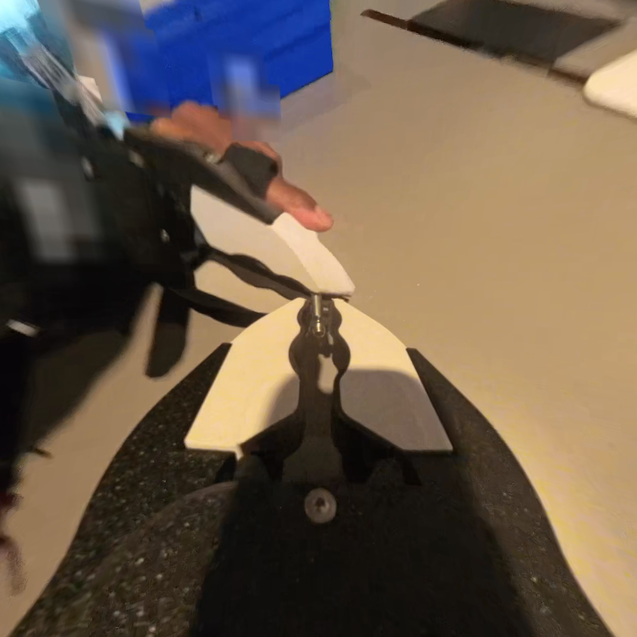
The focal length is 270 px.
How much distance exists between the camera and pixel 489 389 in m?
0.150

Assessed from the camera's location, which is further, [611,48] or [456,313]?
[611,48]

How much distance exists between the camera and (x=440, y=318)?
17.6 centimetres

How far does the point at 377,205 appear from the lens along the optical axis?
24.0 centimetres

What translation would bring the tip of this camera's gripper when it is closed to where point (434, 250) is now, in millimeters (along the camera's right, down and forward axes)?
(88, -41, 60)

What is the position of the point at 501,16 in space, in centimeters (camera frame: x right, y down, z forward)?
(23.4, -38.7, 34.2)

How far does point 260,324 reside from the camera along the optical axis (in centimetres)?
10.1

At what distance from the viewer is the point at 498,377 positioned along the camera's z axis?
0.152 m

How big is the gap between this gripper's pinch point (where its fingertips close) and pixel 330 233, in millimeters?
117

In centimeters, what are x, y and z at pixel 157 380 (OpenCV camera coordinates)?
(-12.9, 4.9, 21.3)

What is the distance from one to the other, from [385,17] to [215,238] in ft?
1.844

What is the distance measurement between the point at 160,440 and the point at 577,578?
0.169 metres

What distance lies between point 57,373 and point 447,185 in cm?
38.8

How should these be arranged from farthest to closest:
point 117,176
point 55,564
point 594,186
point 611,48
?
point 611,48 > point 594,186 > point 55,564 > point 117,176

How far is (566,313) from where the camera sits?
6.22 inches

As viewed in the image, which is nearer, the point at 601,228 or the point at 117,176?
the point at 117,176

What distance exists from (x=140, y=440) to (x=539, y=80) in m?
0.423

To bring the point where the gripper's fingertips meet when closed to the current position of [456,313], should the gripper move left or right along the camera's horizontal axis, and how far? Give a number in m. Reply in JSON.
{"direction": "right", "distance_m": 0.091}

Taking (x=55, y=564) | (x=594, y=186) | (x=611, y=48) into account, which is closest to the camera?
(x=55, y=564)

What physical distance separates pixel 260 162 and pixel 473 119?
25.1cm

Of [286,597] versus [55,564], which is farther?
[55,564]

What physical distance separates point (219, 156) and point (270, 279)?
2.47 inches

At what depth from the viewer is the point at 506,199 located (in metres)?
0.208

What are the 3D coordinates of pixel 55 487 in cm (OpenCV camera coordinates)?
(-18.9, 12.1, 19.2)

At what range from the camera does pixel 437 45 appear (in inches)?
13.65

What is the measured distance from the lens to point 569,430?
0.132 metres

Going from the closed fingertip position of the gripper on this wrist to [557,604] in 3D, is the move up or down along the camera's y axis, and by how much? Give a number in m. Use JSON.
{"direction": "down", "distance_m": 0.053}
